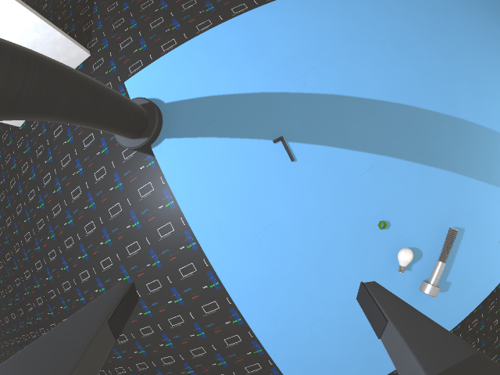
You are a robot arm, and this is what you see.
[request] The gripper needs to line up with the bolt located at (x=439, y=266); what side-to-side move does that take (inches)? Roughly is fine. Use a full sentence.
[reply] The side-to-side move that centers the gripper on the bolt located at (x=439, y=266) is 13 in right.
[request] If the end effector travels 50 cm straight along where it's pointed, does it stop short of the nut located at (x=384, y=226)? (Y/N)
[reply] N
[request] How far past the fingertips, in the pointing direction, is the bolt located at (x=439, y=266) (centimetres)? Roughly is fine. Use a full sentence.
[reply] In the pointing direction, the distance still to close between the jaws and the bolt located at (x=439, y=266) is 19 cm.
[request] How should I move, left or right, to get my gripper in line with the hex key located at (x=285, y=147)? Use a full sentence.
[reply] To line up with the hex key located at (x=285, y=147), the gripper must shift right.
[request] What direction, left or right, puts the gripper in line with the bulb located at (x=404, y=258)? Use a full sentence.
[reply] Relative to the end effector, the bulb located at (x=404, y=258) falls on the right.
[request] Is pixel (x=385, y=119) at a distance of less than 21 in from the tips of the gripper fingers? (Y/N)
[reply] Y
